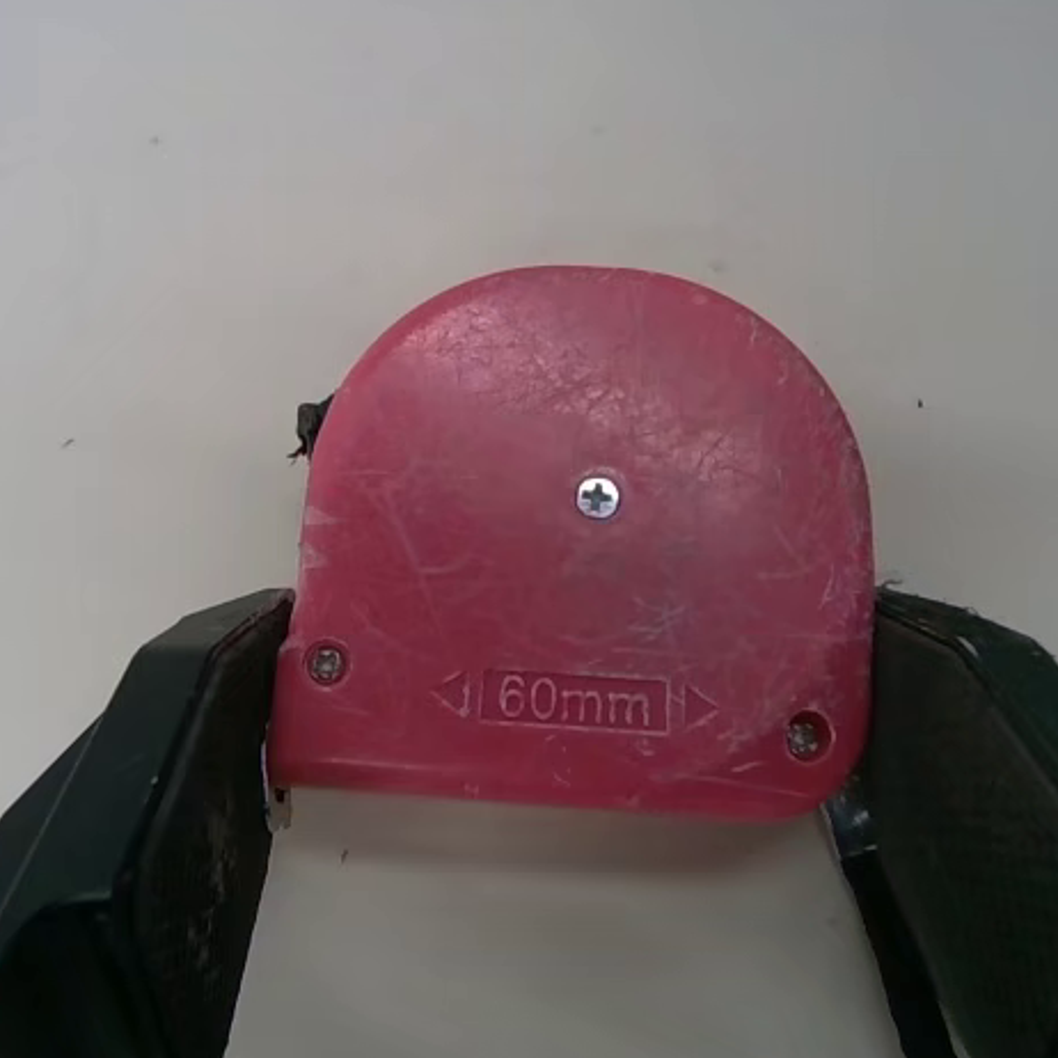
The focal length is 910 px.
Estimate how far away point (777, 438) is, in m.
0.088
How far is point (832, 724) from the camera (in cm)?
8.3
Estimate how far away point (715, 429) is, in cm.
8.9
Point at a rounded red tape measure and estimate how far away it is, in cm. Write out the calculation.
Pixel: (585, 548)
Edges: (304, 515), (870, 558)
Apparent size = √((870 − 304)² + (558 − 515)²) = 568 px
True size ≈ 5.5 cm
Distance = focal length × true size / apparent size = 910 × 5.5 / 568 = 8.8 cm
